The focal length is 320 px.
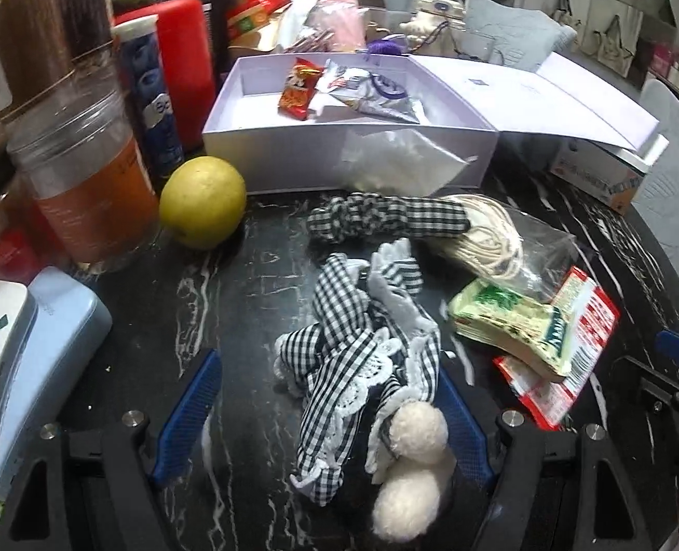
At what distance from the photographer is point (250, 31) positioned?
0.30 meters

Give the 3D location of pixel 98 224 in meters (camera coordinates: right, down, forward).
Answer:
(-0.144, -0.030, 0.150)

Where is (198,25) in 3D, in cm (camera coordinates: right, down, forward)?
(-12.1, -22.3, 19.7)

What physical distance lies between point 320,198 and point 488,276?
0.13 m

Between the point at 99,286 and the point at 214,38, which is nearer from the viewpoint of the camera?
the point at 99,286

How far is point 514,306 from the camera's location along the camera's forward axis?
16.0 cm

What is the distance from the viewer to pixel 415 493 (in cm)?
8.4

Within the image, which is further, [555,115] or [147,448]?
[555,115]

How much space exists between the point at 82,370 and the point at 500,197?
0.34 meters

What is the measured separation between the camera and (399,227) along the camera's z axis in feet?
0.57

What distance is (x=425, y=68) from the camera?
305mm

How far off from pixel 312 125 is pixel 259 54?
0.24 meters

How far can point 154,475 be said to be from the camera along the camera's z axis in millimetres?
55

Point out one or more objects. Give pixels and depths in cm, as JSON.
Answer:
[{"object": "open lavender box", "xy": [286, 159], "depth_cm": 21.1}, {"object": "yellow fruit", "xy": [204, 202], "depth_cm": 16.3}, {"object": "blue case", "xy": [57, 340], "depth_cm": 11.6}, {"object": "black-and-white checked dress", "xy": [352, 358], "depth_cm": 10.9}, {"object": "black marble table", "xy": [238, 311], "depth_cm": 17.1}]

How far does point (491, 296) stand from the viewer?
16.7cm

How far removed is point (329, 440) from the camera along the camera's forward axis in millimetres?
98

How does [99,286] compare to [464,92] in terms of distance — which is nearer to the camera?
[99,286]

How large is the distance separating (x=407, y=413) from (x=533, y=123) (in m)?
0.27
